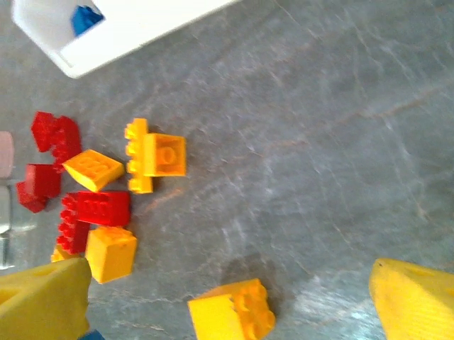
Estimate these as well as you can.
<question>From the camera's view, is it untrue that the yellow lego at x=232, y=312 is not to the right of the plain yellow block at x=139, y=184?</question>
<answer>yes</answer>
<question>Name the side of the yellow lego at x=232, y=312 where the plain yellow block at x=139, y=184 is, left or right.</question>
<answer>left</answer>
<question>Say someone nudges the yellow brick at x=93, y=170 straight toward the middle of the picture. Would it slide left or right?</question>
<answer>right</answer>
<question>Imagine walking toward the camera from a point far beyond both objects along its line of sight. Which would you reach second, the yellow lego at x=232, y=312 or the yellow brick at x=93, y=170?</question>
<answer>the yellow lego</answer>
